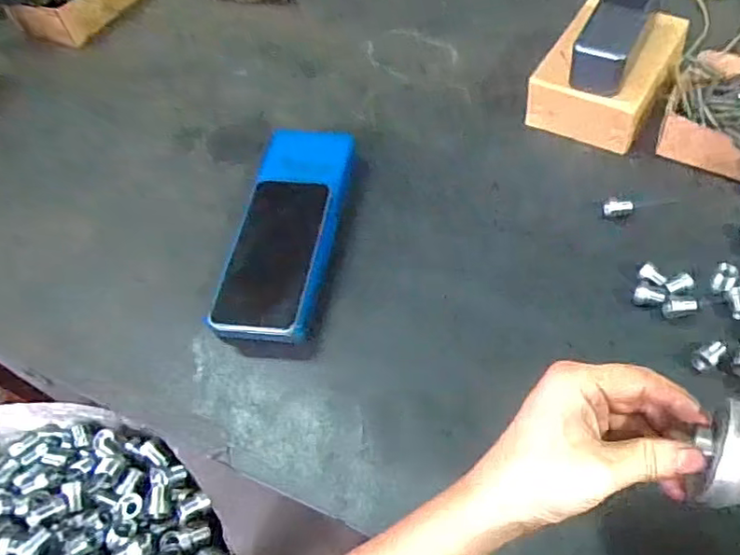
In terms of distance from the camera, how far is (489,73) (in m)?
0.744

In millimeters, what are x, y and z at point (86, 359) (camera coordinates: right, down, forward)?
(-293, 87, 660)

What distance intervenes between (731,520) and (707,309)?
188mm

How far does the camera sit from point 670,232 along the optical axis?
0.567 m

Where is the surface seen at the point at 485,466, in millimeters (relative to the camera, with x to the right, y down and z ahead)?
(61, 99, 310)

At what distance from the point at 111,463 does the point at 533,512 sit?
1.276 feet

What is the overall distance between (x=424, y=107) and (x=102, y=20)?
51.4cm

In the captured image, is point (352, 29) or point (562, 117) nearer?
point (562, 117)

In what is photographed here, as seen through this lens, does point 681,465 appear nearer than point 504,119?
Yes

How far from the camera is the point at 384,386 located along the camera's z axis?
1.658 feet

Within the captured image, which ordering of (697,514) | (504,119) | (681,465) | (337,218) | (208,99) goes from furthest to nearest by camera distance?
(208,99)
(504,119)
(337,218)
(697,514)
(681,465)

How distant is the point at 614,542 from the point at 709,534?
6.6cm

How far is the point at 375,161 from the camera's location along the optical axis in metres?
0.674

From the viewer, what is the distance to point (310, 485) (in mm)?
473

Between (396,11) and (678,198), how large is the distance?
46.3 cm

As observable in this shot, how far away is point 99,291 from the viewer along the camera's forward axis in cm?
70.7

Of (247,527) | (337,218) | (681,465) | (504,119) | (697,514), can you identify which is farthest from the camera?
(247,527)

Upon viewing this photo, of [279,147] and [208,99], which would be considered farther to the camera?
[208,99]

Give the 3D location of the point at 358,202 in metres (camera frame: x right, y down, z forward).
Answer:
(-0.010, -0.076, 0.631)

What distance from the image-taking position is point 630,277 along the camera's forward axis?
54.3 cm

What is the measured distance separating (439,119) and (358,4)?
264 millimetres

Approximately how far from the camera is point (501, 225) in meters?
0.605

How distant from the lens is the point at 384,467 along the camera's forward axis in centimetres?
47.3
